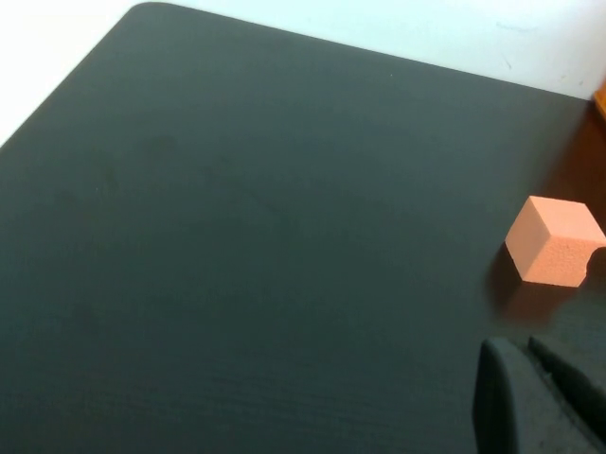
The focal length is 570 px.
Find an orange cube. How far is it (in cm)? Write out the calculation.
Pixel: (554, 240)
Endpoints: (506, 235), (596, 248)
Apparent size = sqrt((596 - 506)**2 + (248 - 235)**2) = 91 px
Actual size ~ 5.2 cm
Depth = focal length * actual size / apparent size = 570 * 5.2 / 91 = 32.6 cm
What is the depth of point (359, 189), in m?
0.377
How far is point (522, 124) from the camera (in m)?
0.501
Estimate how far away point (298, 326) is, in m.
0.277
